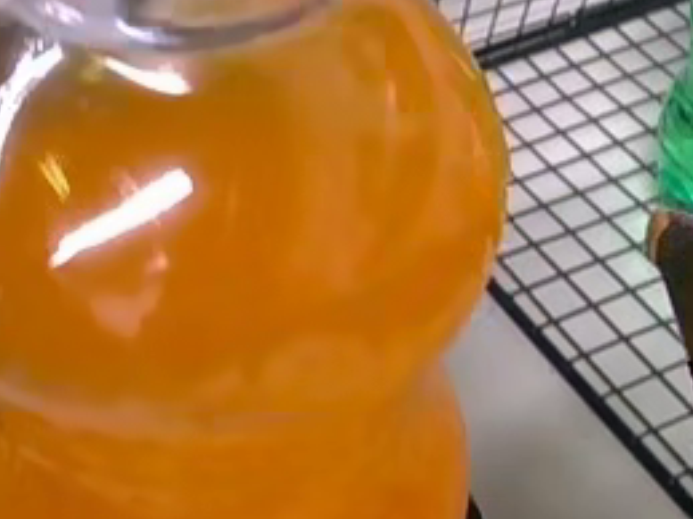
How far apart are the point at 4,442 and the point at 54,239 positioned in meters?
0.028

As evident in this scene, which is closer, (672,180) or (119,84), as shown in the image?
(119,84)

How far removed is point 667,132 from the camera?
0.304m

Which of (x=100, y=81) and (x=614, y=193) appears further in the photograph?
(x=614, y=193)

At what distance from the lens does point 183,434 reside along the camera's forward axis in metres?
0.082

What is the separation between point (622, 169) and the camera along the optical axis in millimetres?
324

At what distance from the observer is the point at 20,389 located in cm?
8.1

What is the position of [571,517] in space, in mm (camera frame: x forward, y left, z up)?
(243, -48, -56)

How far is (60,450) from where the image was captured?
87 mm

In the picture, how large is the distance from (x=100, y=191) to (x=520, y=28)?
0.314 m

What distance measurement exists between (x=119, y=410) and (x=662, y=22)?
1.098 ft

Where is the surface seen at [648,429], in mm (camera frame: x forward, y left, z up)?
(260, -69, -39)

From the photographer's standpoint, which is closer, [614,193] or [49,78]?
[49,78]

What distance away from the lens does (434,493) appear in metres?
0.108

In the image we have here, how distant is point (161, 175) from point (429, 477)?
47 millimetres

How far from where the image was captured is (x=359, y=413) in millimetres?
85

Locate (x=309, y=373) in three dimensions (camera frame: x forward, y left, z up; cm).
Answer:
(7.8, 0.3, -0.8)

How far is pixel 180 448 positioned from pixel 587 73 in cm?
29.9

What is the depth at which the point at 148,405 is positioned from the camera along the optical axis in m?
0.079

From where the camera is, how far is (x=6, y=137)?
76 mm
